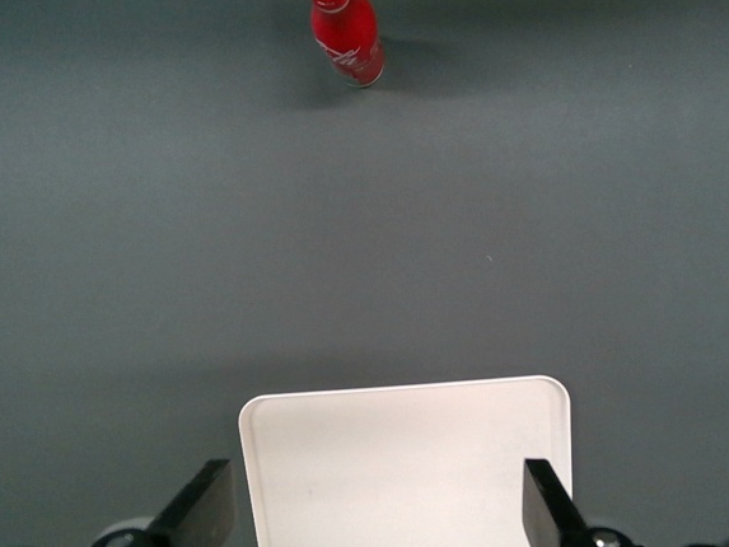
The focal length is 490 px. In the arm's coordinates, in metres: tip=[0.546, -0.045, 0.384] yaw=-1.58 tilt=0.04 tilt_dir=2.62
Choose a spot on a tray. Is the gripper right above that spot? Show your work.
Tray: pixel (411, 428)
Where the gripper would land: (403, 290)
Offset right in the image ≈ 0.005 m
Offset up in the image ≈ -0.161 m
Image right, in the arm's axes = (cos(yaw), sin(yaw)) = (cos(-1.58), sin(-1.58)) = (-0.009, -1.000)
Image up, in the arm's axes = (-sin(yaw), cos(yaw)) = (1.000, -0.009)
Move = offset right · image right + offset up · image up = 0.005 · (-0.009, -1.000) + (-0.161) · (1.000, -0.009) = (-0.161, -0.004) m
Target = tip + move = (0.546, -0.045) + (-0.161, -0.004) = (0.385, -0.049) m
Length of the move = √((-0.161)² + (-0.004)²) = 0.161 m
Lined up (within 0.02 m)? 0.161 ≥ 0.02, so no
